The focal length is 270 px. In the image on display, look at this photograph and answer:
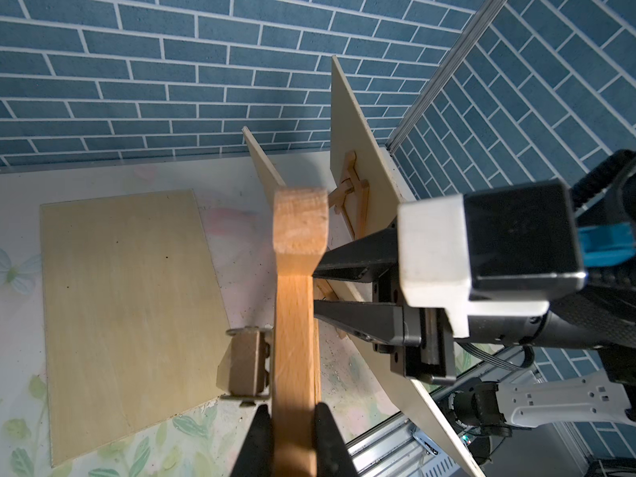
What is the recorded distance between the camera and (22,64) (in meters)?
0.42

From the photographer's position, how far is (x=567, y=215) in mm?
81

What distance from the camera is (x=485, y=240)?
83 millimetres

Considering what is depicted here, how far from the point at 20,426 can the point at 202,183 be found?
532 millimetres

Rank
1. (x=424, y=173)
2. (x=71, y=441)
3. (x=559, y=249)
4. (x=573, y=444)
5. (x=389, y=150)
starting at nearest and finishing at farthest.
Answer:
1. (x=559, y=249)
2. (x=71, y=441)
3. (x=573, y=444)
4. (x=424, y=173)
5. (x=389, y=150)

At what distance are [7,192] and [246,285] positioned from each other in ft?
1.69

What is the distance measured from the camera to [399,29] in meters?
0.71

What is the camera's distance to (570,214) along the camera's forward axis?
8.1cm

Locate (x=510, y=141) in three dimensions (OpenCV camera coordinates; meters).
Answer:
(0.501, -0.235, 0.777)

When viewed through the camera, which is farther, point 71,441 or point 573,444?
point 573,444

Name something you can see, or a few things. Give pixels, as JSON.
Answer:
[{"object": "easel", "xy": [293, 350]}]

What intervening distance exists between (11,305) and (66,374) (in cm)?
15.7

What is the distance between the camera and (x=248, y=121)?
2.362 ft

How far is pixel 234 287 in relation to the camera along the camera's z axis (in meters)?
0.57

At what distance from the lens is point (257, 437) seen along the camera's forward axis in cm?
6.8

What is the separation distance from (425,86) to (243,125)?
0.60 m

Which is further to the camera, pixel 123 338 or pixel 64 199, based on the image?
pixel 64 199

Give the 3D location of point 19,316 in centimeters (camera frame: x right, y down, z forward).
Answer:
(-51.9, 12.5, 40.6)
